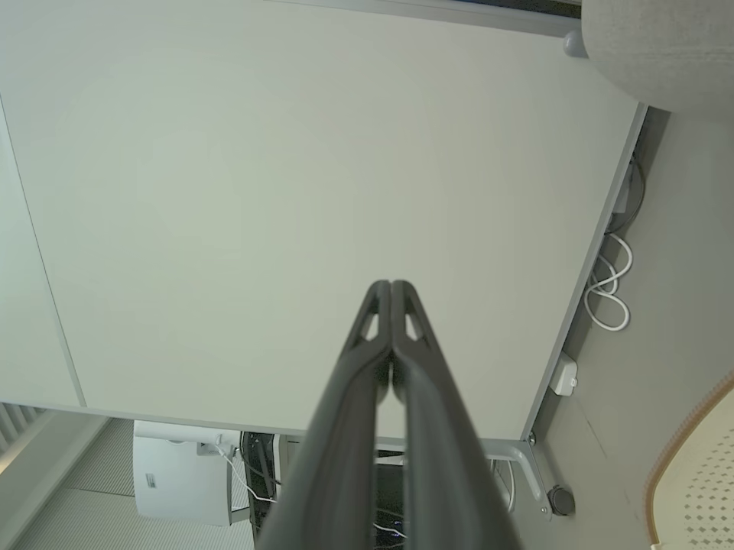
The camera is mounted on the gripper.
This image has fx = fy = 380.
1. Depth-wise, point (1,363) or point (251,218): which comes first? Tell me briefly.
That's point (251,218).
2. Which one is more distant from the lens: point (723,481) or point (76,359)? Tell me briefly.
It would be point (76,359).
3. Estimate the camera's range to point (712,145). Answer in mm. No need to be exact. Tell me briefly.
Around 547 mm.
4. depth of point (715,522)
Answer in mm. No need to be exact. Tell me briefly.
Close to 415 mm.
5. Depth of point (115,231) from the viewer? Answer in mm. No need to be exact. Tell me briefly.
I'd estimate 794 mm.
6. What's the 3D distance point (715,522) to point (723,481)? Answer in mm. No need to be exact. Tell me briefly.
I'd say 54 mm.
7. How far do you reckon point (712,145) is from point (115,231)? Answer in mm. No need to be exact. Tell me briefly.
It's about 1104 mm.
